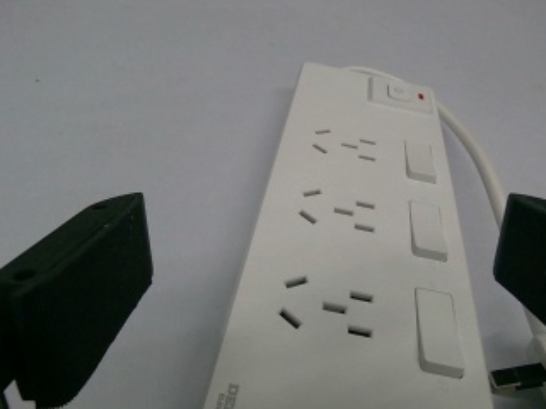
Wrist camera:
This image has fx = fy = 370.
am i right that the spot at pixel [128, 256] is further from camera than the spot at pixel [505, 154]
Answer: No.
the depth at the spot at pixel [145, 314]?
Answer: About 147 mm.
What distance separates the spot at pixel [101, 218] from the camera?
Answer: About 81 mm.
